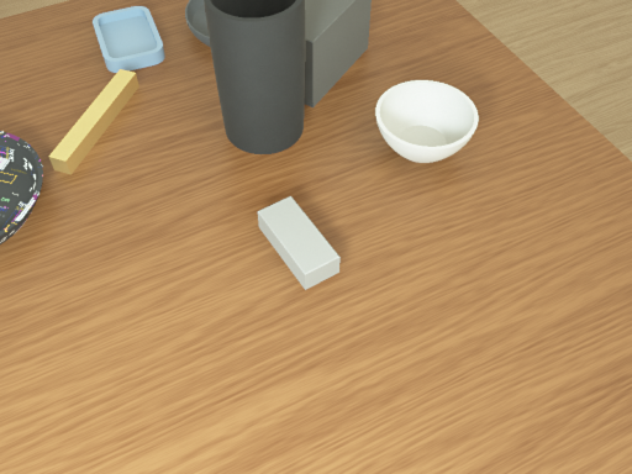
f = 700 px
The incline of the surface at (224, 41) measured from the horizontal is 89 degrees.
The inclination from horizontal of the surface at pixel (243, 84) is 89 degrees.
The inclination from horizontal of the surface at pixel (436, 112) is 55 degrees.
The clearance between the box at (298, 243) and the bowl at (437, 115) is 8.8cm.
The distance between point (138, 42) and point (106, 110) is 10.7cm.
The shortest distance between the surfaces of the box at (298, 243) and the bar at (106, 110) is 16.3cm.
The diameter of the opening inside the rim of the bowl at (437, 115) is 7.4cm.
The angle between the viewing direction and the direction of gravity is 38 degrees.
